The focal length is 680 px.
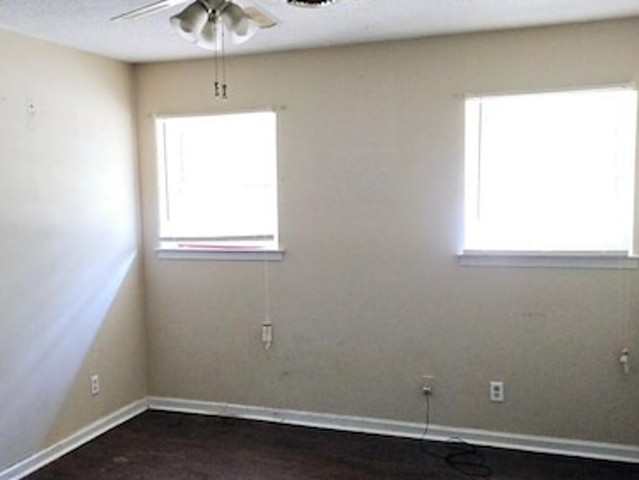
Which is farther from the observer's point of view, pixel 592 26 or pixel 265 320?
pixel 265 320

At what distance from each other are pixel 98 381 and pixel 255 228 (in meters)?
1.45

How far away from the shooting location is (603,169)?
387 cm

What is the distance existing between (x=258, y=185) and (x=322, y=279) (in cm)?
76

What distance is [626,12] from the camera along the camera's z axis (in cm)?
364

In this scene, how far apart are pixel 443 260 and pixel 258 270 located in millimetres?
1229

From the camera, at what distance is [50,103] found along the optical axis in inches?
154

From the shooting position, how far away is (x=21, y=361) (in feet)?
12.1

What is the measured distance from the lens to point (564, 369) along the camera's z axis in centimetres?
397

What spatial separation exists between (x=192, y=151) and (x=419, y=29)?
1.75 meters

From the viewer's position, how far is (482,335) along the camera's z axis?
162 inches

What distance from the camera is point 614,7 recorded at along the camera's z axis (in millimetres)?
3525

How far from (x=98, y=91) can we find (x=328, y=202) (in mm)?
1658

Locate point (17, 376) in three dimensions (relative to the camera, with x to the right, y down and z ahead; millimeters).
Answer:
(-1679, 762, 3654)

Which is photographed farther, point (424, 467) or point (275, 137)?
point (275, 137)

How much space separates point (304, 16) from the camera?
11.5 feet

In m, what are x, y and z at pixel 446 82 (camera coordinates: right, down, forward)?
(0.74, -0.92, 4.08)

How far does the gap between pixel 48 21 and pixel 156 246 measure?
1799 mm

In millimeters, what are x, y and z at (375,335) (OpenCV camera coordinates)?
(350, 613, 4318)

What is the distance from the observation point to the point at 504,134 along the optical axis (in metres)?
4.03
